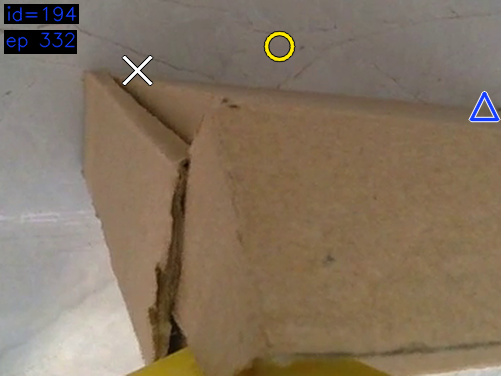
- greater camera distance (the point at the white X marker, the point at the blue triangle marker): point at the blue triangle marker
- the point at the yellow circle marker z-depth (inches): 8.8
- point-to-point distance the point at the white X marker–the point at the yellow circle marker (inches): 2.3
